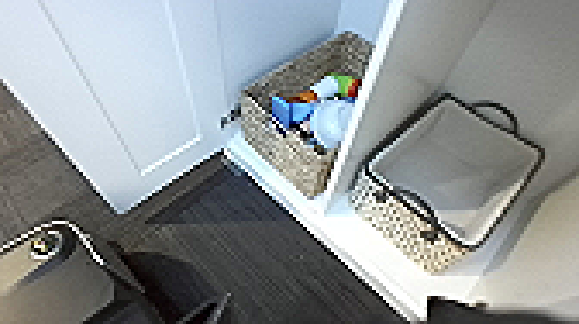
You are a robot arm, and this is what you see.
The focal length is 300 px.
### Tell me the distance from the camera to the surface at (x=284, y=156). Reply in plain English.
I'd say 83.8 cm.

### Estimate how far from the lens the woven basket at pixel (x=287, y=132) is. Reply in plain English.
Its depth is about 76.4 cm.

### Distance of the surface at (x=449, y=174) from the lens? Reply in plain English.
The surface at (x=449, y=174) sits about 94.1 cm away.

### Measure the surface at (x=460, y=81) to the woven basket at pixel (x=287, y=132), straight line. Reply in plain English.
The distance is about 51.2 cm.

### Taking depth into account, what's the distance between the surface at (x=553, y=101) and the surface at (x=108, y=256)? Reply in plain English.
My estimate is 109.6 cm.

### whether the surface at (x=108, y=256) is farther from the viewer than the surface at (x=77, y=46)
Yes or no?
Yes

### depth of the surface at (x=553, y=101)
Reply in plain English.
It's 72.2 cm away.

